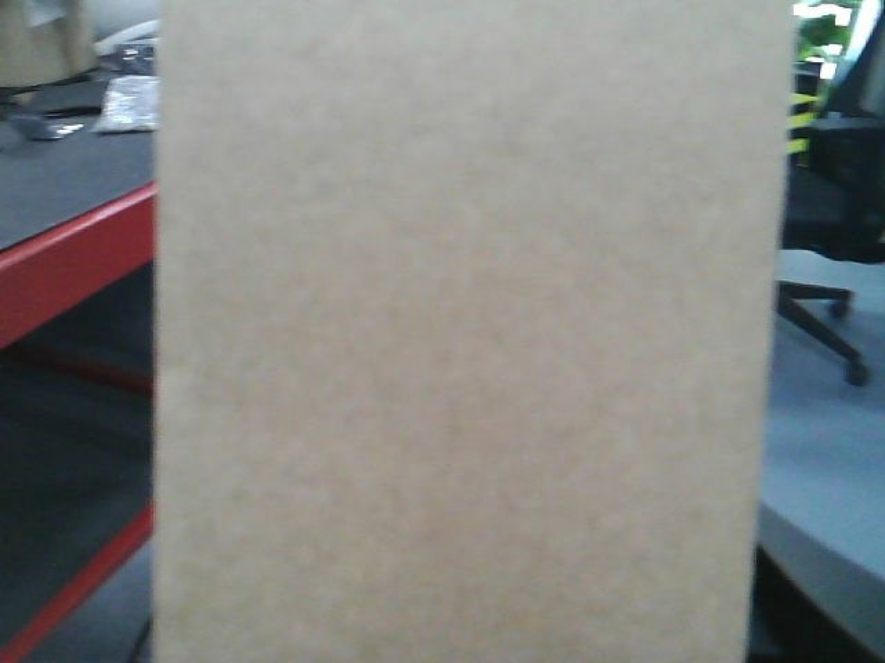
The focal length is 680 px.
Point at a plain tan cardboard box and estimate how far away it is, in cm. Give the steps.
Pixel: (468, 234)
Endpoints: (161, 331), (768, 331)
Size in the image = 768 - 161 = 607 px
True size ≈ 5.8 cm
Distance from the camera = focal length × true size / size in the image = 680 × 5.8 / 607 = 6.5 cm
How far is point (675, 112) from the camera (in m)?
0.063
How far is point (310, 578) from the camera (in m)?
0.066
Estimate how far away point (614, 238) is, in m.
0.064
